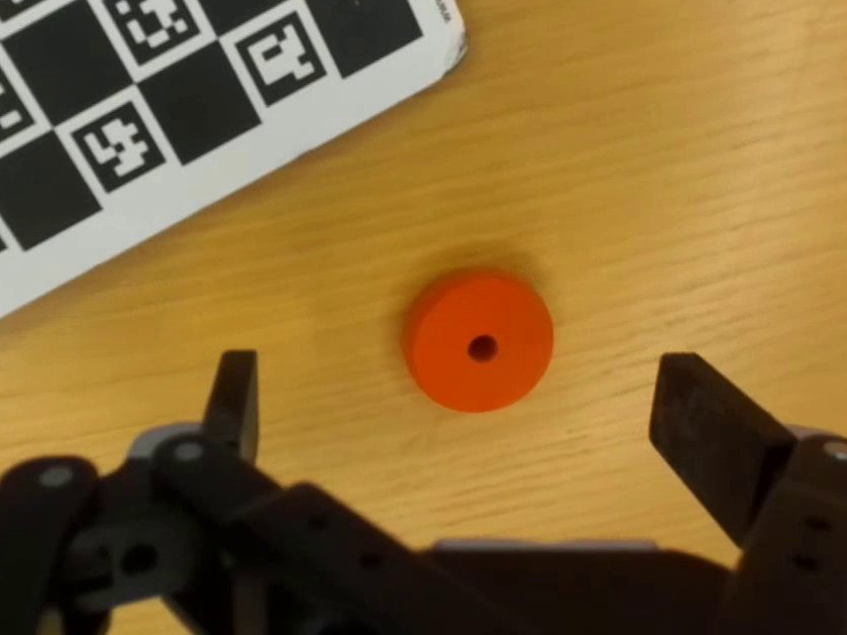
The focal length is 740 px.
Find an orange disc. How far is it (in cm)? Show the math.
Location: (480, 325)
Edges: (403, 341), (552, 341)
Apparent size = 552 - 403 = 149 px
True size ~ 3.7 cm
Depth = focal length * true size / apparent size = 740 * 3.7 / 149 = 18.4 cm
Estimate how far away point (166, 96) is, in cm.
15.9
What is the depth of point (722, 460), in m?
0.133
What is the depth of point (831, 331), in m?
0.198
